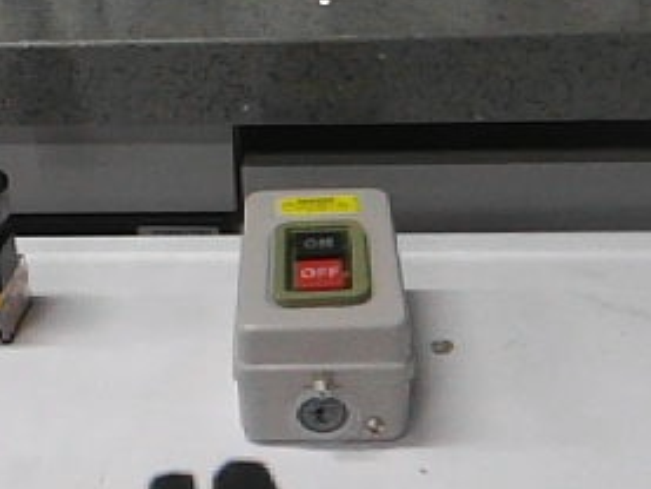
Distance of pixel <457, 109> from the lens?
19.4 in.
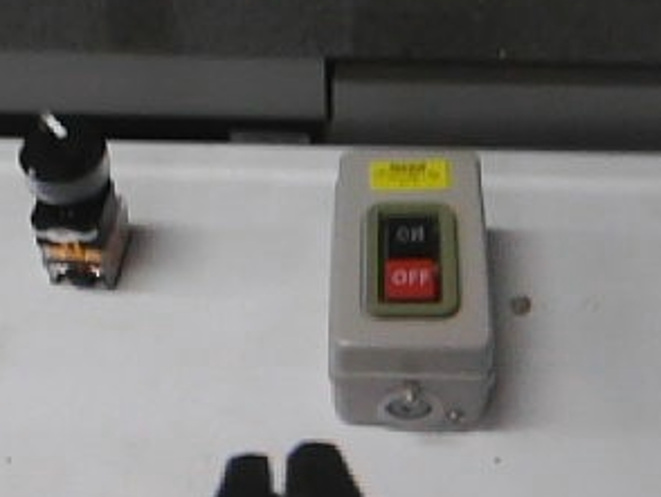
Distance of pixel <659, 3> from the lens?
17.6 in.
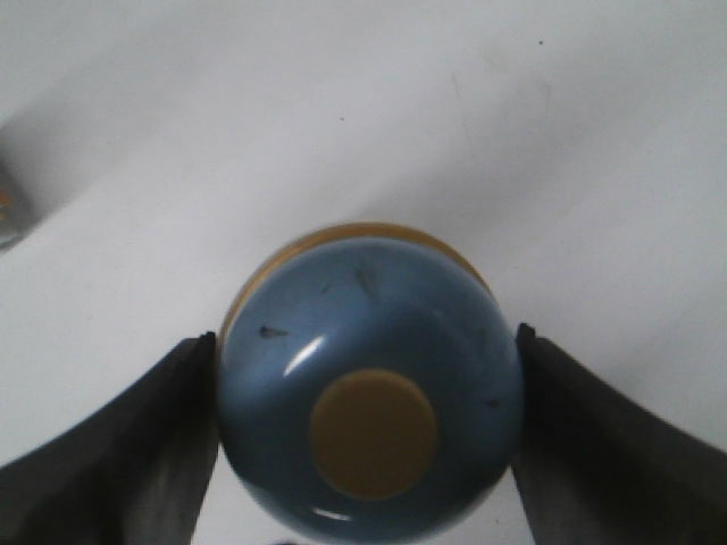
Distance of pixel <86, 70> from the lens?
8.0 in.
